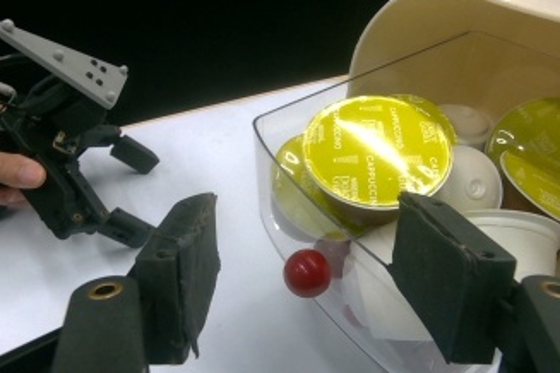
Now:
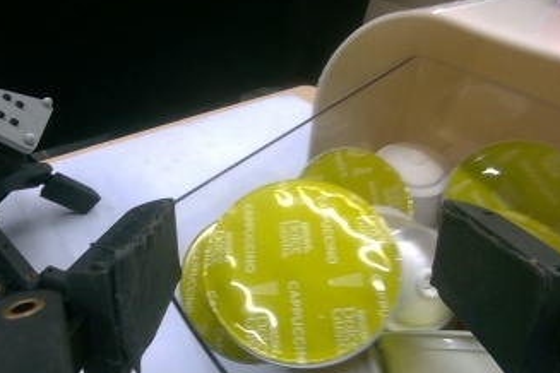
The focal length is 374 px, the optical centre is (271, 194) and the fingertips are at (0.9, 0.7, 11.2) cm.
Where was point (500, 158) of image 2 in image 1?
[539, 112]
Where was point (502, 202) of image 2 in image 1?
[539, 150]
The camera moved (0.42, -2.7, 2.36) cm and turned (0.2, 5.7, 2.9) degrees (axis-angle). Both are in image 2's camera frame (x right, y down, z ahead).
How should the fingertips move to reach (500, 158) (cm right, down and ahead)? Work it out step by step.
In image 1: (539, 112)
Lens distortion: small
Corrected for the turn = (539, 112) rotated by (-0.2, -5.7, -2.9) degrees = (482, 107)
Parallax in y = 107 − 158 = -51 px
Pixels from centre = 107 − 194 = -87 px
Depth = (focal length × move down − pixels from centre × move ahead) ÷ parallax = (374 × (-2.7) − (-87) × 2.36) ÷ (-51) = (-1009.8 − (-205.32)) ÷ (-51) = -804.48 ÷ (-51) = 15.8 cm
Right of the camera = (x − centre x) × depth ÷ focal length = (500 − 271) × 15.8 ÷ 374 = 9.7 cm
Down from the camera = (y − centre y) × depth ÷ focal length = (158 − 194) × 15.8 ÷ 374 = -1.5 cm
From the fingertips = (right, down, depth) − fingertips = (9.7, -1.5, 15.8) − (0.9, 0.7, 11.2) = (8.8, -2.2, 4.6) cm
Would closing now pinch that exact spot? no
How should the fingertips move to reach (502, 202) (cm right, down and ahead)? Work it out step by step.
In image 1: (539, 150)
Lens distortion: small
Corrected for the turn = (539, 150) rotated by (-0.2, -5.7, -2.9) degrees = (484, 142)
Parallax in y = 142 − 202 = -60 px
Pixels from centre = 142 − 194 = -52 px
Depth = (focal length × move down − pixels from centre × move ahead) ÷ parallax = (374 × (-2.7) − (-52) × 2.36) ÷ (-60) = (-1009.8 − (-122.72)) ÷ (-60) = -887.08 ÷ (-60) = 14.8 cm
Right of the camera = (x − centre x) × depth ÷ focal length = (502 − 271) × 14.8 ÷ 374 = 9.1 cm
Down from the camera = (y − centre y) × depth ÷ focal length = (202 − 194) × 14.8 ÷ 374 = 0.3 cm
From the fingertips = (right, down, depth) − fingertips = (9.1, 0.3, 14.8) − (0.9, 0.7, 11.2) = (8.2, -0.4, 3.6) cm
Would closing now pinch that exact spot? no
